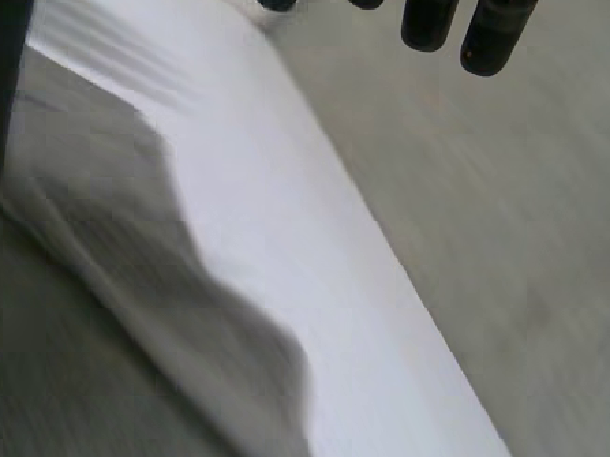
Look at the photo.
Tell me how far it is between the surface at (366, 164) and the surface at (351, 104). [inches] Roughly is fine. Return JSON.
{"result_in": 3}
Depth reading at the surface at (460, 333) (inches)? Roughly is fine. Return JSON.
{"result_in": 26}
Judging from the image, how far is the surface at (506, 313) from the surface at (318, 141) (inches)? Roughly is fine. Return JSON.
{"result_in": 12}
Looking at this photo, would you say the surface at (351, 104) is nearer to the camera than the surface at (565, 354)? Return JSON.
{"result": false}
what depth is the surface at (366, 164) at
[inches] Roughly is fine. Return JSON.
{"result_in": 28}
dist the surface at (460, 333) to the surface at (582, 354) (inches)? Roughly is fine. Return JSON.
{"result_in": 5}
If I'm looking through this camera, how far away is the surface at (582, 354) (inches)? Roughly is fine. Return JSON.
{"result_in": 23}
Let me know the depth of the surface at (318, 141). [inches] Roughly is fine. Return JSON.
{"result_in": 27}
